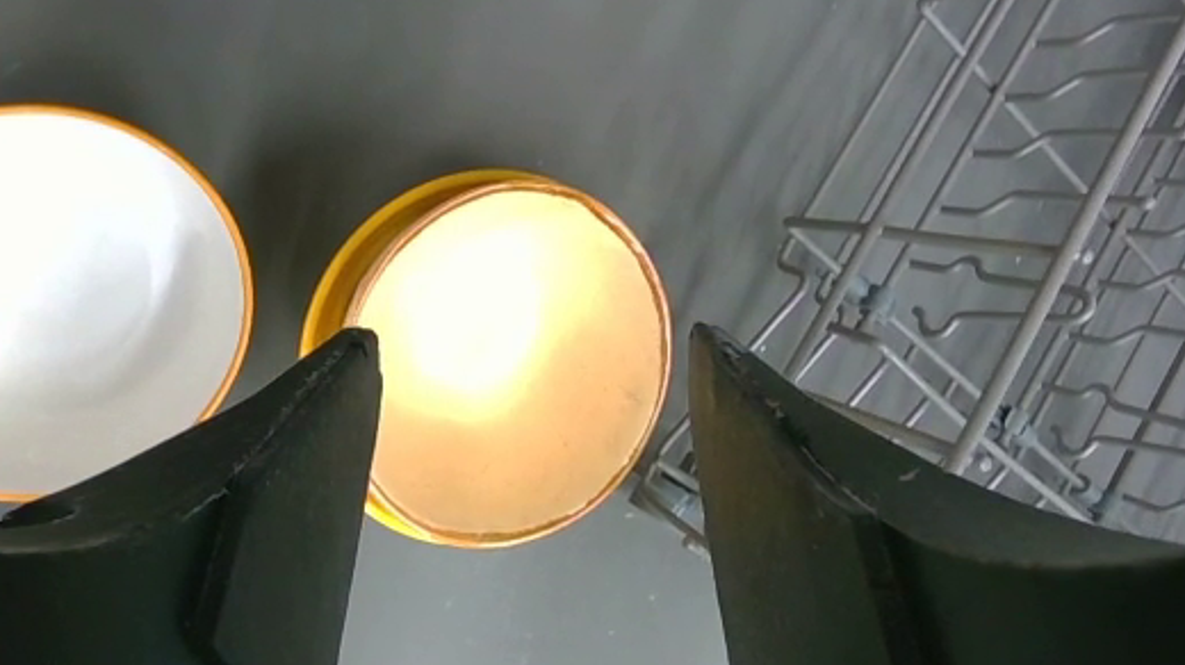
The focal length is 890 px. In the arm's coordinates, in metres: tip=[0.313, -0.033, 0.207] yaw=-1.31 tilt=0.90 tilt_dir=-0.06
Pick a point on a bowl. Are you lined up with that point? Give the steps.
Bowl: at (28, 292)
Where the gripper would land if lowered straight down: (384, 287)
Offset right in the picture ≈ -0.100 m
Offset up in the picture ≈ -0.003 m
Picture right, in the arm's axes = (cos(yaw), sin(yaw)) = (cos(-1.31), sin(-1.31)) = (0.258, -0.966)
Picture up, in the arm's axes = (-sin(yaw), cos(yaw)) = (0.966, 0.258)
Move = offset right × picture right + offset up × picture up = -0.100 × (0.258, -0.966) + (-0.003) × (0.966, 0.258) = (-0.029, 0.096) m
Target = tip + move = (0.313, -0.033) + (-0.029, 0.096) = (0.284, 0.063) m
Length of the move = √((-0.029)² + 0.096²) = 0.100 m
Lined up (within 0.02 m)? 0.100 ≥ 0.02, so no
